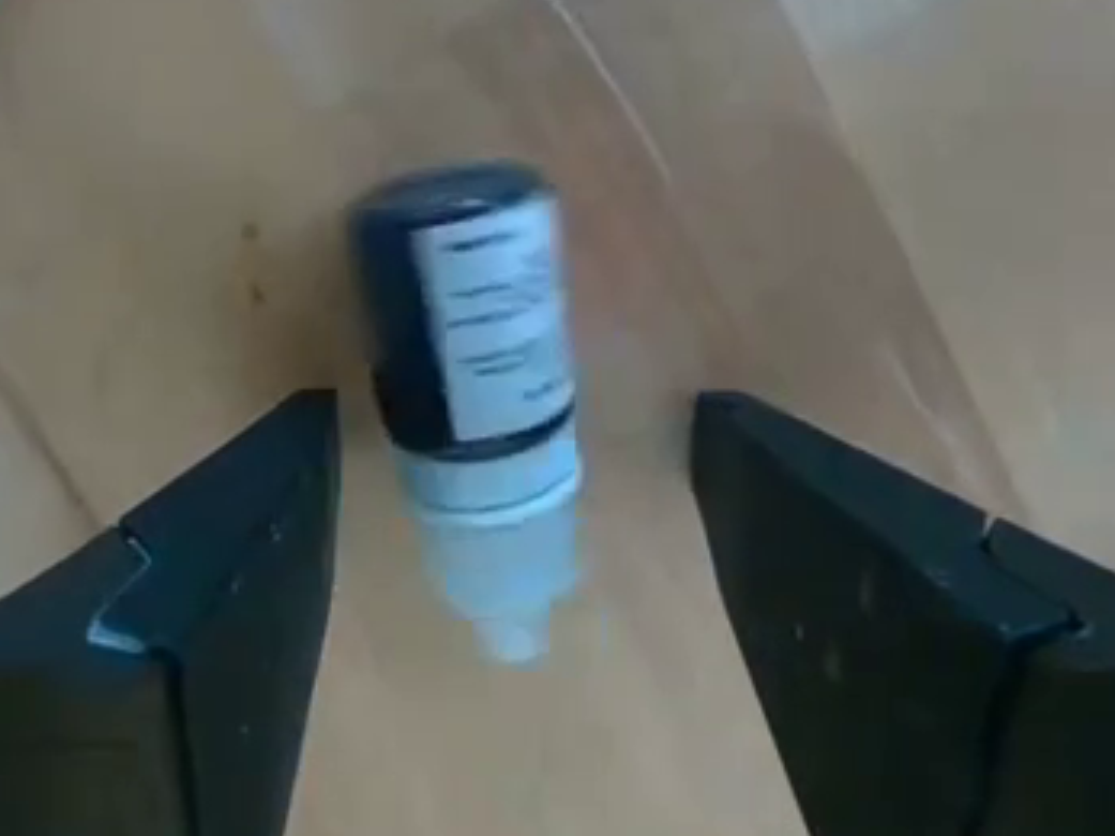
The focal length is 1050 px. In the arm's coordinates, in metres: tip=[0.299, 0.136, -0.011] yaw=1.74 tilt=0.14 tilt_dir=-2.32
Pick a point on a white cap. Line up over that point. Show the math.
White cap: at (502, 551)
Where the gripper would land: (544, 453)
Error right in the image ≈ -0.004 m
Error up in the image ≈ -0.005 m
Image right, in the arm's axes = (cos(yaw), sin(yaw)) = (cos(1.74), sin(1.74)) = (-0.168, 0.986)
Image up, in the arm's axes = (-sin(yaw), cos(yaw)) = (-0.986, -0.168)
Move = error right · image right + error up · image up = -0.004 · (-0.168, 0.986) + (-0.005) · (-0.986, -0.168) = (0.006, -0.003) m
New position = tip + move = (0.299, 0.136) + (0.006, -0.003) = (0.305, 0.133) m
Distance to move = √(0.006² + (-0.003)²) = 0.007 m
Lined up before the move (within 0.02 m)? 0.007 < 0.02, so yes
